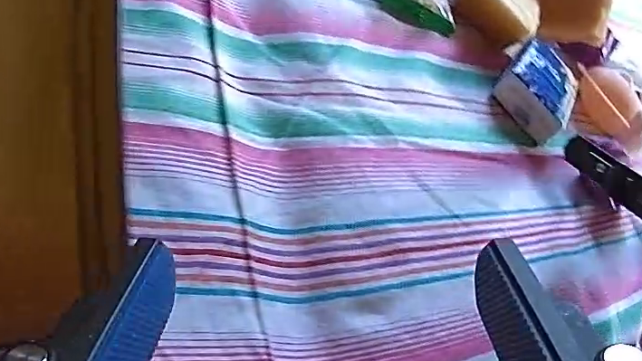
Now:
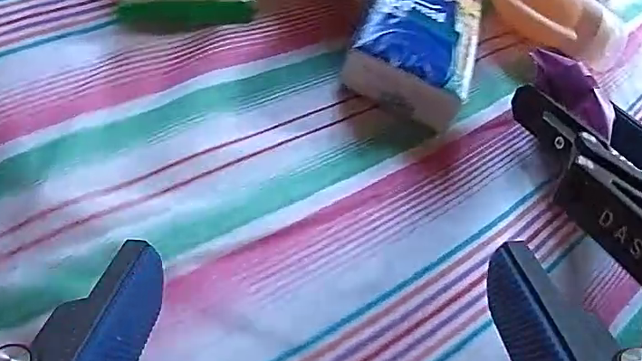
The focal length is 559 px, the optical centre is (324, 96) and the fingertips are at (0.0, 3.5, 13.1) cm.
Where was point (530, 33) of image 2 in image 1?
[598, 118]
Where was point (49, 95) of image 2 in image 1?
[333, 19]
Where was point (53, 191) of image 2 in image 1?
[334, 71]
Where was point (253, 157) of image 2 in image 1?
[443, 108]
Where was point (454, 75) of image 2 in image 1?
[560, 112]
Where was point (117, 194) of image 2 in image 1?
[369, 90]
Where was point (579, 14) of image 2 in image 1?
[635, 114]
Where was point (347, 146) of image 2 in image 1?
[490, 128]
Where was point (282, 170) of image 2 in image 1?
[456, 121]
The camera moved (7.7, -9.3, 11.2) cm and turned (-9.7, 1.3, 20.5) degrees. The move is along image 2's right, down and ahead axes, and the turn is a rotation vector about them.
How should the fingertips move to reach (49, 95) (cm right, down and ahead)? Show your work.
Match in image 1: (333, 19)
Lens distortion: too large to triangulate
Depth ~ 19.5 cm
Right of the camera ~ -10.5 cm
Down from the camera ~ 0.0 cm
From the fingertips = (right, down, depth) - fingertips = (-10.5, 0.0, 19.5) - (0.0, 3.5, 13.1) = (-10.5, -3.5, 6.4) cm
Between the fingers? no
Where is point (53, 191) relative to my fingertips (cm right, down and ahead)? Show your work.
Match in image 1: (334, 71)
Lens distortion: too large to triangulate
Depth ~ 17.5 cm
Right of the camera ~ -9.3 cm
Down from the camera ~ 3.3 cm
From the fingertips = (right, down, depth) - fingertips = (-9.3, 3.3, 17.5) - (0.0, 3.5, 13.1) = (-9.3, -0.2, 4.4) cm
Between the fingers? no
